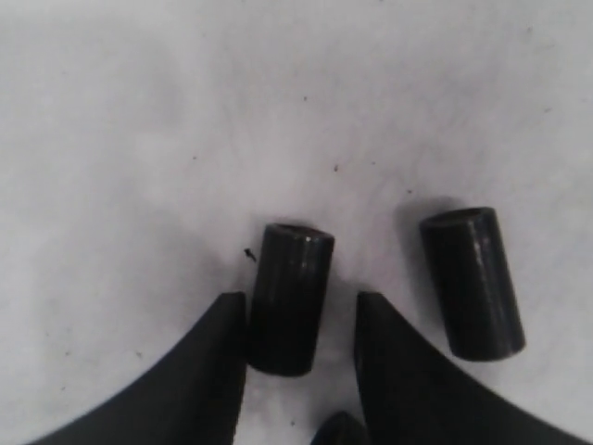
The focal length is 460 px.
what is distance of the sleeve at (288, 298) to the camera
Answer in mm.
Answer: about 104 mm
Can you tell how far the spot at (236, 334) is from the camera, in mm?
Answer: about 101 mm
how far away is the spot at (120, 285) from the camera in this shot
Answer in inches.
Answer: about 4.7 in
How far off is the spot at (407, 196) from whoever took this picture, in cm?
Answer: about 11.9 cm
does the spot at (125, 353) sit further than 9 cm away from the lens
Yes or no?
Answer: yes
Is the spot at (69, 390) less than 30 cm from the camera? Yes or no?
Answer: yes
